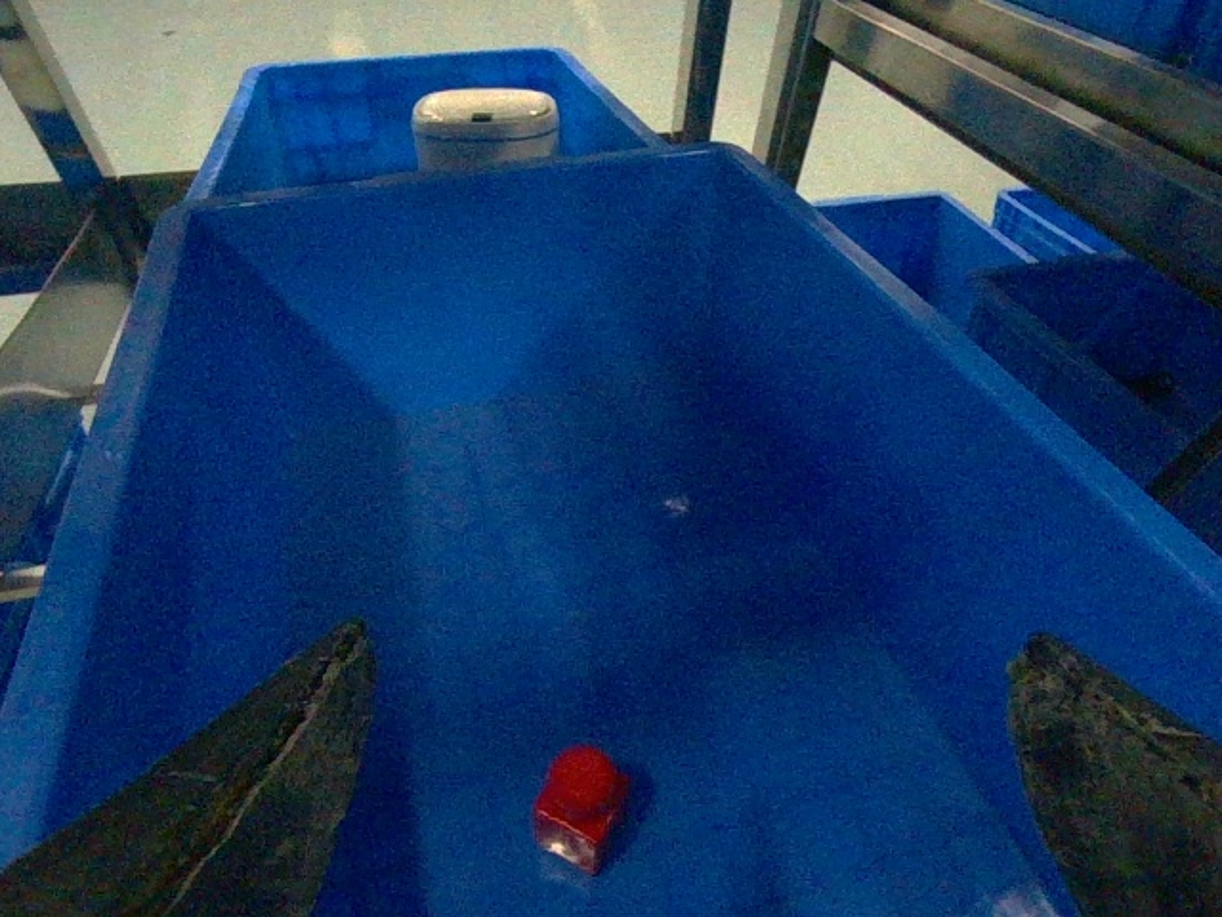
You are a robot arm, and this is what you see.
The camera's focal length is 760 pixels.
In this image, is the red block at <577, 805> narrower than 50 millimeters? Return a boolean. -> True
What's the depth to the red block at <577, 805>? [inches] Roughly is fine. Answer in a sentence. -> Measured from the camera, the red block at <577, 805> is 12 inches away.
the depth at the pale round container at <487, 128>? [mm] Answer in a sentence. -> Seen from the camera, the pale round container at <487, 128> lies at a depth of 681 millimeters.
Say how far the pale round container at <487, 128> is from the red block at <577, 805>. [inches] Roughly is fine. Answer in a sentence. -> The red block at <577, 805> lies at a distance from the pale round container at <487, 128> of about 23 inches.
